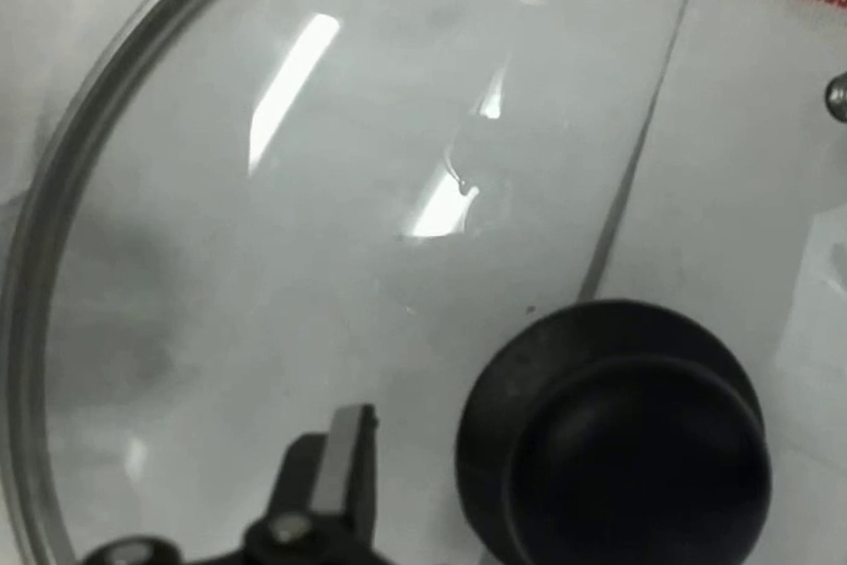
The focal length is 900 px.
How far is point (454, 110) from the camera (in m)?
0.198
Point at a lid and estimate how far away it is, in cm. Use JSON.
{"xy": [589, 174], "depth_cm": 20.1}
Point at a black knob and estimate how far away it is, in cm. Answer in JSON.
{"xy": [611, 440], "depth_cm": 16.5}
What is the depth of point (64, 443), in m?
0.206
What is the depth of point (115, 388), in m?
0.205
